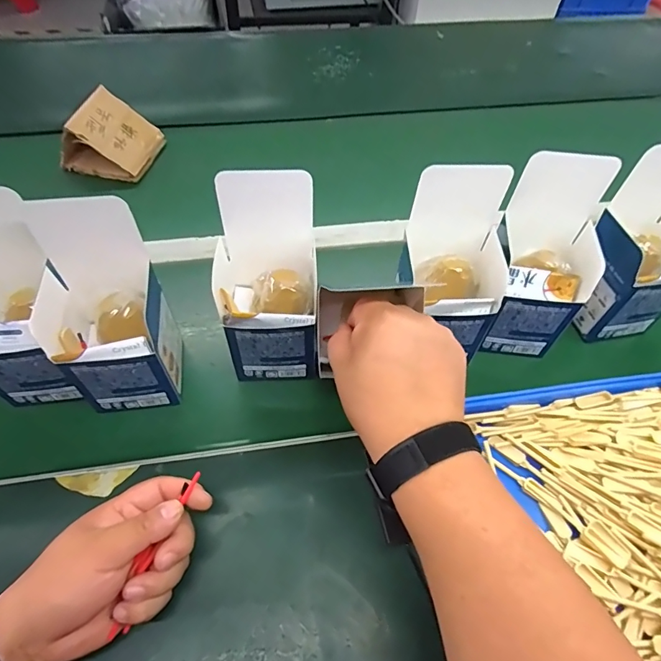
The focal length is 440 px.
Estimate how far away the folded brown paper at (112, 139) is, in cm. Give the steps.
Endpoints: (70, 117), (144, 174)
Real span ≈ 13.3 cm
Apparent span = √((144 - 70)² + (174 - 117)²) = 93 px
Depth = focal length · real span / apparent span = 440 · 13.3 / 93 = 62.9 cm
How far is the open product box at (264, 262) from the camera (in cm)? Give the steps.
Endpoints: (263, 169), (265, 380)
Real span ≈ 19.5 cm
Apparent span = √((265 - 263)² + (380 - 169)²) = 211 px
Depth = focal length · real span / apparent span = 440 · 19.5 / 211 = 40.7 cm
